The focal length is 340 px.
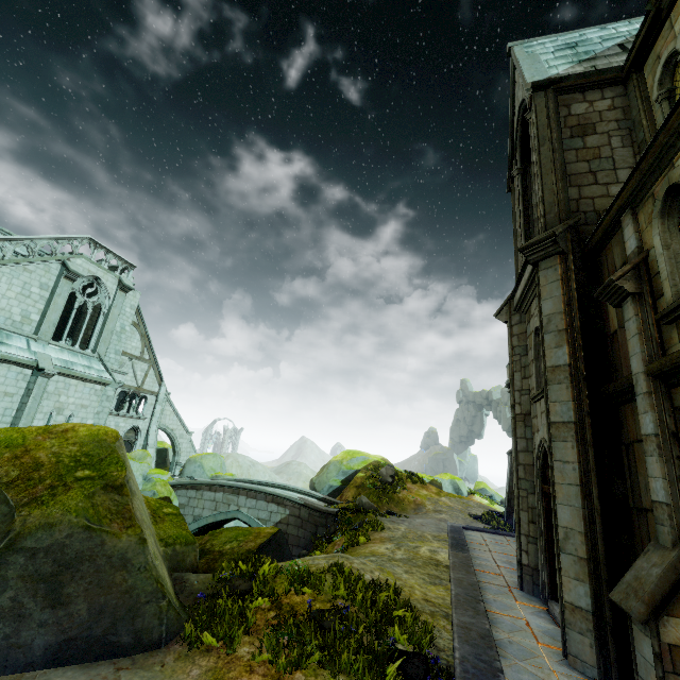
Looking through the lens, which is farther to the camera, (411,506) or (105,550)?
(411,506)

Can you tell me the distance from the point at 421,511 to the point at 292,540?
26.5 feet

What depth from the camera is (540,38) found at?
13.2m

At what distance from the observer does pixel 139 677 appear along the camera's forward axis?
195 inches

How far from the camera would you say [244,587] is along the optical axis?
23.2 feet

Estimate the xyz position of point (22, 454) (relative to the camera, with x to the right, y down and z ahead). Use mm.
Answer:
(-6624, 2386, 7102)

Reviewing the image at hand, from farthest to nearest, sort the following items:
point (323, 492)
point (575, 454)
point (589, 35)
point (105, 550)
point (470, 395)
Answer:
point (470, 395) > point (323, 492) > point (589, 35) > point (575, 454) > point (105, 550)

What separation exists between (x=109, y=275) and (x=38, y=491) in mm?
18634

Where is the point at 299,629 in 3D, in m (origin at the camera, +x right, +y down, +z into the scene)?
(-0.70, 4.93, 5.79)

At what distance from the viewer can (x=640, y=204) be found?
6.42 meters

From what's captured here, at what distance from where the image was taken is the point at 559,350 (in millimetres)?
7496

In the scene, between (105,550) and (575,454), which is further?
(575,454)

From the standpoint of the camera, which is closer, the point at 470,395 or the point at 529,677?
the point at 529,677

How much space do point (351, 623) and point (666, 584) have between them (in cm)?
481

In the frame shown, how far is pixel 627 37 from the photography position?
11.4 m

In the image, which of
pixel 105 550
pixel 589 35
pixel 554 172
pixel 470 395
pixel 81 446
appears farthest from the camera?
pixel 470 395

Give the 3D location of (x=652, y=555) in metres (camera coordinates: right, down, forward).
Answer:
(4.71, 3.24, 5.11)

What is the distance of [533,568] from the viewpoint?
30.3ft

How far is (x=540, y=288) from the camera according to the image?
328 inches

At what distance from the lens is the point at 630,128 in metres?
9.12

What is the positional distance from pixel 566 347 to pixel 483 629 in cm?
589

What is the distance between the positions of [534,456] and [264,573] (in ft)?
25.7

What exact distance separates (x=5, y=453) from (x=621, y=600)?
11.3 m
